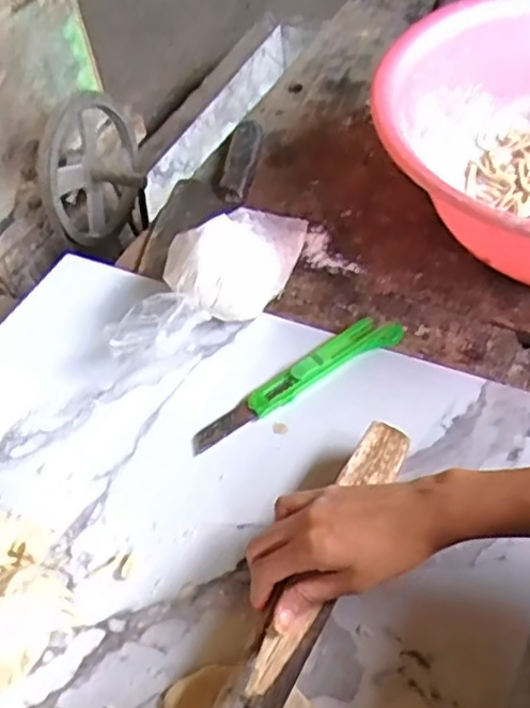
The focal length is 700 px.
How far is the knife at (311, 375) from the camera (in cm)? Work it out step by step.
Edge pixels: (192, 440), (402, 324)
Physical size across the view ≈ 19.3 cm
Apparent size = sqrt((402 - 192)^2 + (440 - 324)^2) = 240 px
Distance = focal length * physical size / apparent size = 700 * 19.3 / 240 = 56.3 cm
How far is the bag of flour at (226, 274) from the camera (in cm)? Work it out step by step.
Edge pixels: (164, 264), (296, 264)
Physical size across the view ≈ 11.1 cm
Apparent size = 296 - 164 = 132 px
Distance = focal length * physical size / apparent size = 700 * 11.1 / 132 = 58.9 cm
